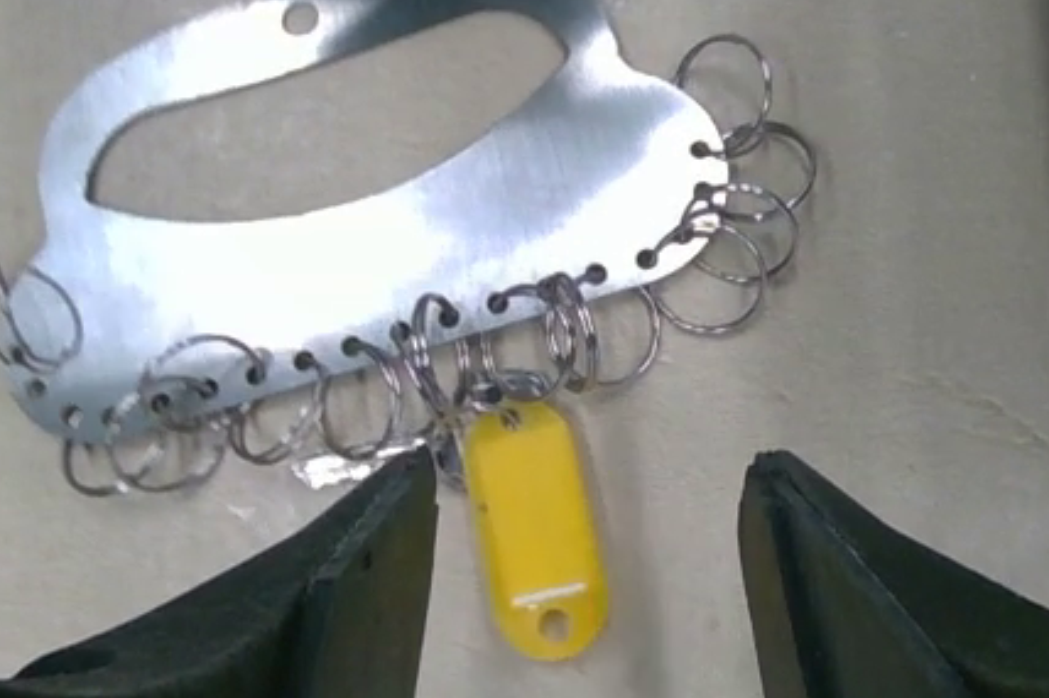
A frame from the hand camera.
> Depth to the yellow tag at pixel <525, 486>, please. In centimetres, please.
roughly 20.4 centimetres
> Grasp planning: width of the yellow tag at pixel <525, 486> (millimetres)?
roughly 23 millimetres
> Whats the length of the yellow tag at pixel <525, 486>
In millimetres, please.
roughly 48 millimetres
